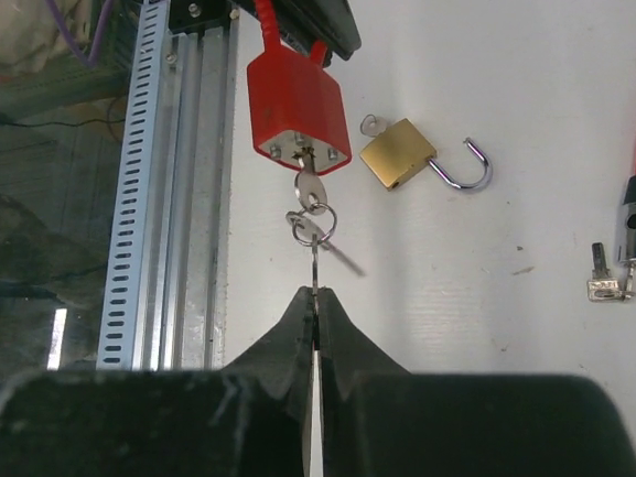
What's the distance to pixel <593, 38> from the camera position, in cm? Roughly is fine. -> 33 centimeters
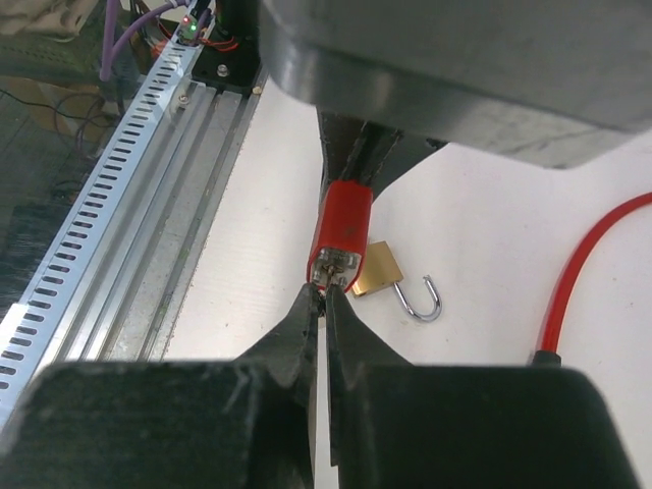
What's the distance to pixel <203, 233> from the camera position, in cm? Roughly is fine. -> 37 centimeters
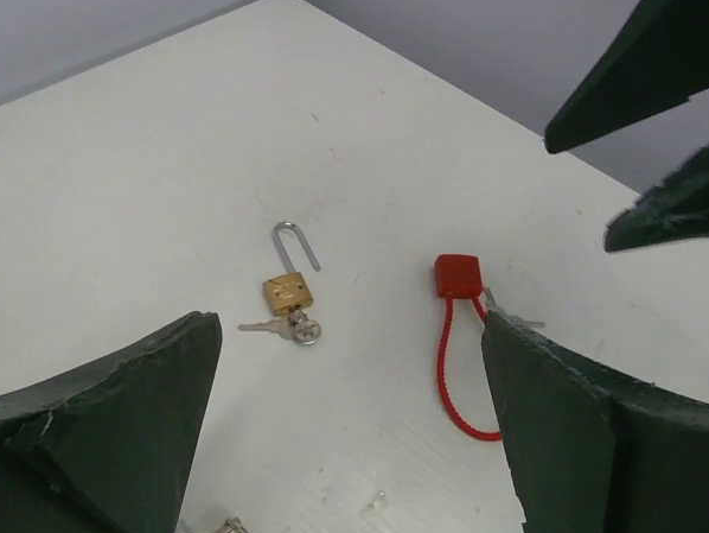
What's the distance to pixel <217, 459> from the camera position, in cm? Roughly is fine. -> 28 centimeters
